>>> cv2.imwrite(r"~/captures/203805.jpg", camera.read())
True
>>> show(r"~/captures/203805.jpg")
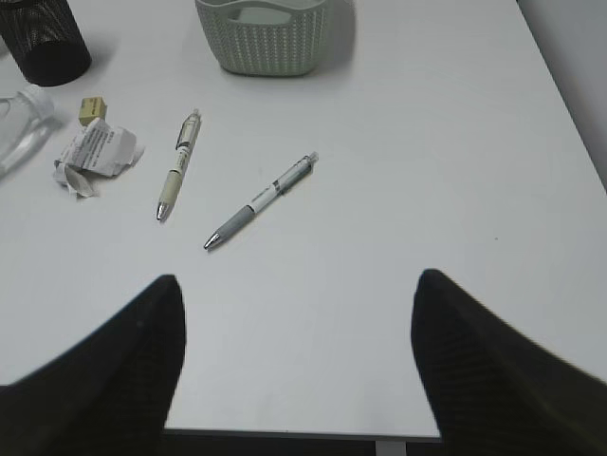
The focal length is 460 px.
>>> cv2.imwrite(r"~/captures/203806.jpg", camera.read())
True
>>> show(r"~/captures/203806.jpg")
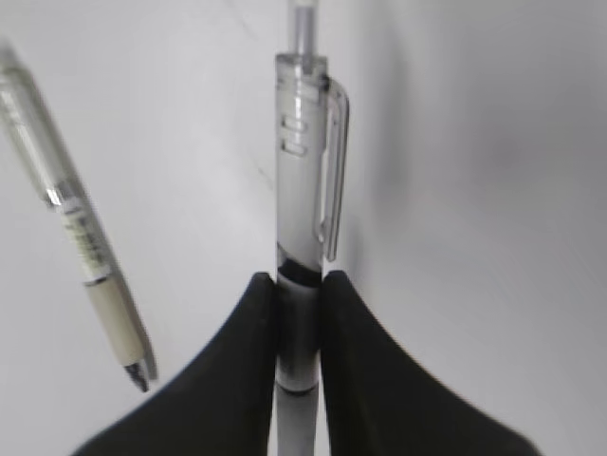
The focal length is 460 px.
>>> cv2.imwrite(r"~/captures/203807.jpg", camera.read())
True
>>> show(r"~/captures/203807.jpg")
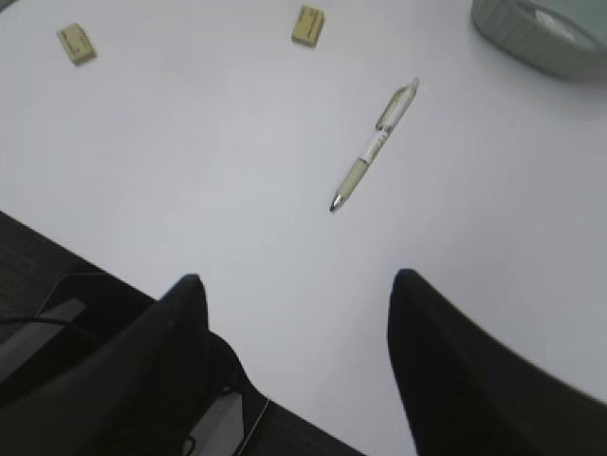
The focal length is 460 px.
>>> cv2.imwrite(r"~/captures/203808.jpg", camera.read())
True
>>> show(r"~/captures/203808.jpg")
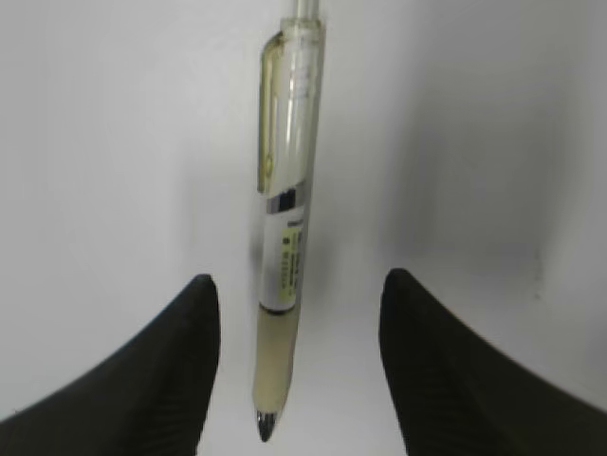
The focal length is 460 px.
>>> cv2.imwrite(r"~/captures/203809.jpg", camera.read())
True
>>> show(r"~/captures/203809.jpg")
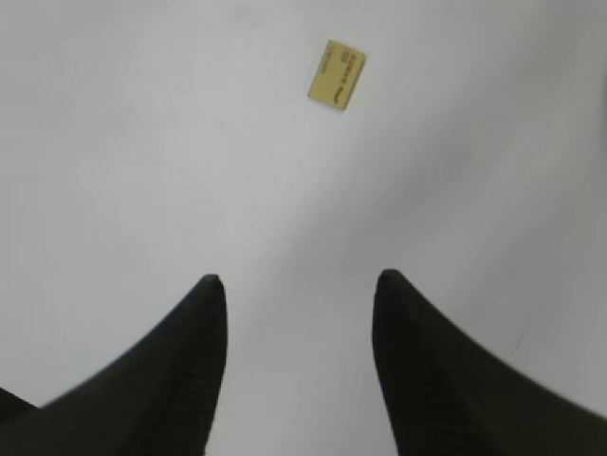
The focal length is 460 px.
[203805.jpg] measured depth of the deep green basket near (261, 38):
48.3 centimetres.
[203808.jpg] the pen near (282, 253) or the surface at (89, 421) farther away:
The pen near (282, 253).
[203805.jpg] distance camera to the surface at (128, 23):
60.4 centimetres.
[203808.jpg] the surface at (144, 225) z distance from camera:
14.2 centimetres.
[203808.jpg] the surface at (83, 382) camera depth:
7.4 centimetres.
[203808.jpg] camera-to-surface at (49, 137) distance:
13.4 centimetres.
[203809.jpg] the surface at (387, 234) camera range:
27.9 centimetres.
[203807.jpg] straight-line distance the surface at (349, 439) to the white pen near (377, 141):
25.3 centimetres.
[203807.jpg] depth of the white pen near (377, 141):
40.8 centimetres.
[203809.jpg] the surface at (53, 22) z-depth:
25.4 centimetres.
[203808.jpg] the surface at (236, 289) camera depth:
14.8 centimetres.
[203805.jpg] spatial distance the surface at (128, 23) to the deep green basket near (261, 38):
22.8 centimetres.
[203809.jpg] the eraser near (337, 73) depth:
24.6 centimetres.
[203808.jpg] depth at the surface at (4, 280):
15.0 centimetres.
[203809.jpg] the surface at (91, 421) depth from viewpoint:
6.3 centimetres.
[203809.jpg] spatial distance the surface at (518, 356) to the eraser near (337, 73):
20.8 centimetres.
